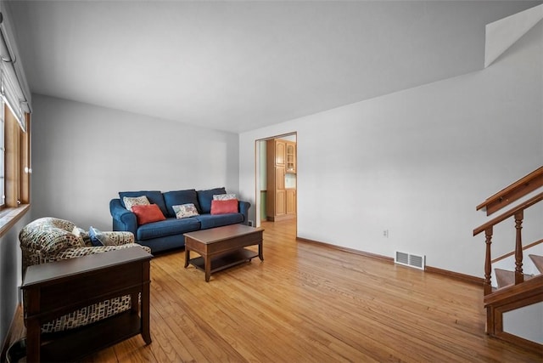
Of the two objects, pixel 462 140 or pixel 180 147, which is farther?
pixel 180 147

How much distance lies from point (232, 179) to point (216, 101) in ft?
8.30

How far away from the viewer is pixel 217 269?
266 centimetres

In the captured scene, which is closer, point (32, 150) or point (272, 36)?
point (272, 36)

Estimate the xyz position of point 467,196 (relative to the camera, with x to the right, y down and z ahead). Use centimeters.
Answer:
(228, 18, 259)

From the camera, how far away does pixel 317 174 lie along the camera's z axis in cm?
405

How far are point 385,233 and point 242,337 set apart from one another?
247cm

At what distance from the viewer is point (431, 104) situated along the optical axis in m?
2.82

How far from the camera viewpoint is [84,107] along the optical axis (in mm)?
3588

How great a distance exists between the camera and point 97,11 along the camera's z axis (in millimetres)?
1633

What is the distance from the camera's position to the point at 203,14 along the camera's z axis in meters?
1.65

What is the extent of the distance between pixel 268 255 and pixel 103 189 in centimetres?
296

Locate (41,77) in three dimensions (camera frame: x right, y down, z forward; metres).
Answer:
(-2.76, -1.24, 2.67)

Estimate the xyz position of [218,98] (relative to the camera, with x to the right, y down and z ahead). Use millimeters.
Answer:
(-787, -1234, 3312)

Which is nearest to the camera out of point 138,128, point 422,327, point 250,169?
point 422,327

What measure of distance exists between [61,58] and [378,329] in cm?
382

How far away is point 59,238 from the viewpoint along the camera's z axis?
1.50 meters

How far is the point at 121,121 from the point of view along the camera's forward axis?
12.9ft

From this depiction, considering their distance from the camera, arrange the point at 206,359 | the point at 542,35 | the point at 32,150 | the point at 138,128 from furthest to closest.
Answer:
the point at 138,128
the point at 32,150
the point at 542,35
the point at 206,359

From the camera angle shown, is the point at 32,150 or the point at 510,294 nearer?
the point at 510,294

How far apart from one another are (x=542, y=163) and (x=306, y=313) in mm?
2697

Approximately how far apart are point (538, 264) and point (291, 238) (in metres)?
3.23

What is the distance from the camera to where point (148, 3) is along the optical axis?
1553 mm
